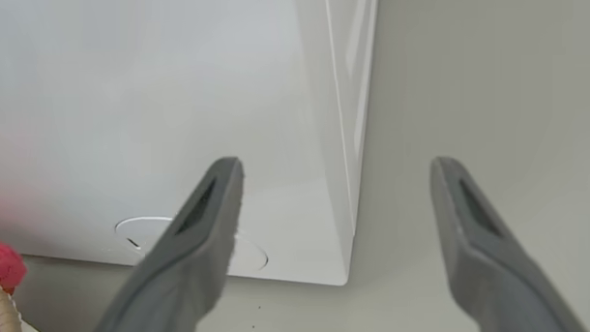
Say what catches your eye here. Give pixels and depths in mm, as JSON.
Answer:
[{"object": "smooth white washing machine", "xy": [98, 44], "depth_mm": 190}]

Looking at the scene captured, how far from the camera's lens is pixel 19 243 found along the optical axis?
1.423 ft

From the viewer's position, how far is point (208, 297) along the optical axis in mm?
90

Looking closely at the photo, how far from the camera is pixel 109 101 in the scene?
223 mm

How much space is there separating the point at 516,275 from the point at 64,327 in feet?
1.495

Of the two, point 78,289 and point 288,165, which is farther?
point 78,289

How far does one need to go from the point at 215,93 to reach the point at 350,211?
0.198 metres

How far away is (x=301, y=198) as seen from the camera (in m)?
0.277

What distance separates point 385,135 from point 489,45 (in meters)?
0.187

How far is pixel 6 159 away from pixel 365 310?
29.3cm

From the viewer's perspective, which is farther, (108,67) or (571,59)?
(571,59)

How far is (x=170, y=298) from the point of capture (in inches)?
3.05

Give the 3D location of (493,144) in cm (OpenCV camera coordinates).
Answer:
(20.9, -2.3, 48.6)

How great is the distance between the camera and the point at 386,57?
58.4 centimetres

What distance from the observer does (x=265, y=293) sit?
0.438 meters

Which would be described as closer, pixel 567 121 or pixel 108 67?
pixel 108 67

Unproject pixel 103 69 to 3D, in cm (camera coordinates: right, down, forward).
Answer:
(-8.0, -4.1, 20.4)

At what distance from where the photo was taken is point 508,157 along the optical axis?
1.555 ft
